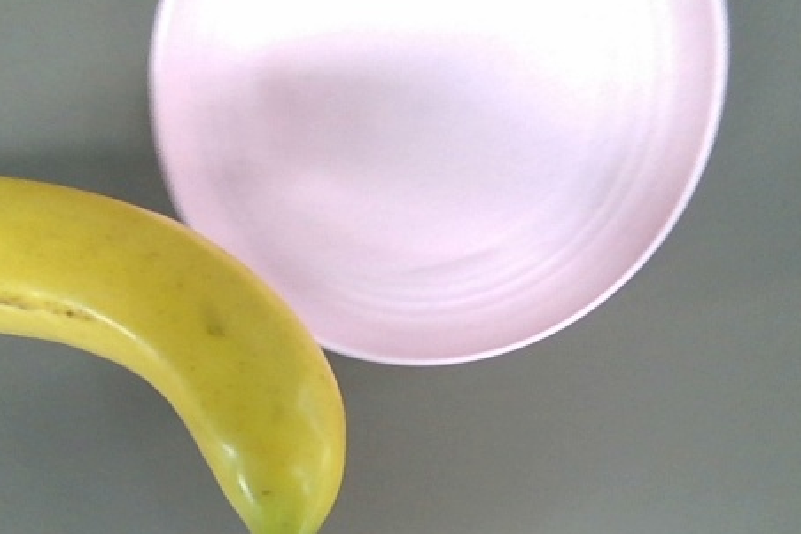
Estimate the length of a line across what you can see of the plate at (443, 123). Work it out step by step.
Real size ≈ 20.0 cm
Opposite edges: (156, 141), (711, 141)
Apparent size = 711 - 156 = 555 px
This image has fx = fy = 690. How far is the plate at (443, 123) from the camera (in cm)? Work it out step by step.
Distance from the camera = focal length × real size / apparent size = 690 × 20.0 / 555 = 24.9 cm
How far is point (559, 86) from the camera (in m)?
0.251
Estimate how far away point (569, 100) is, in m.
0.252
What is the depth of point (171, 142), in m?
0.258
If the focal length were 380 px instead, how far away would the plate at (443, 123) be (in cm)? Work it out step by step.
Distance from the camera = focal length × real size / apparent size = 380 × 20.0 / 555 = 13.7 cm
